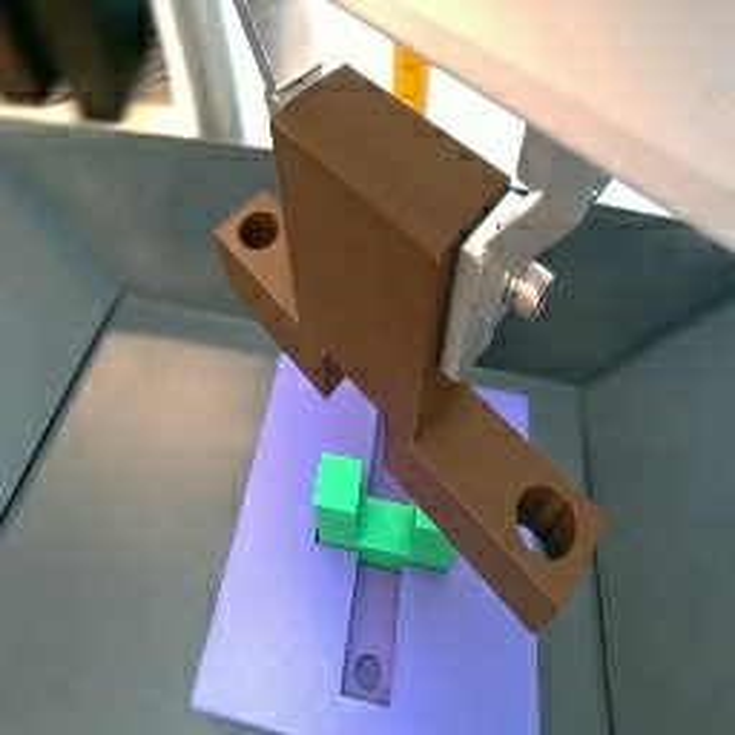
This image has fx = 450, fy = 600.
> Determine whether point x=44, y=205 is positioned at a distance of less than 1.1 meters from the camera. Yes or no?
yes
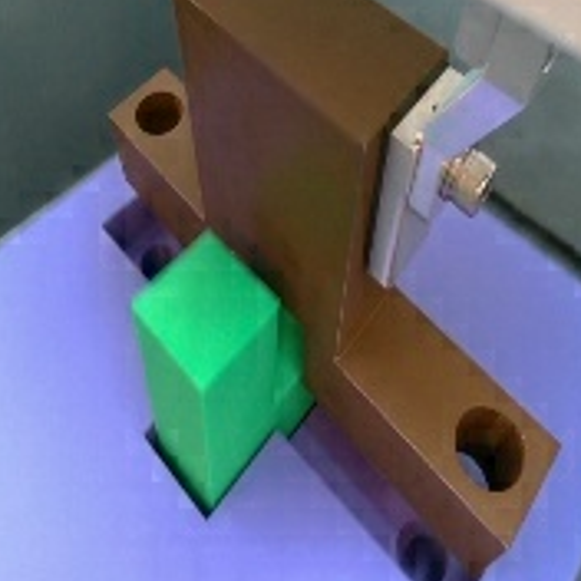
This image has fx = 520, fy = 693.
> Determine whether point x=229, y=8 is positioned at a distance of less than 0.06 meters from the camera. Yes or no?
no
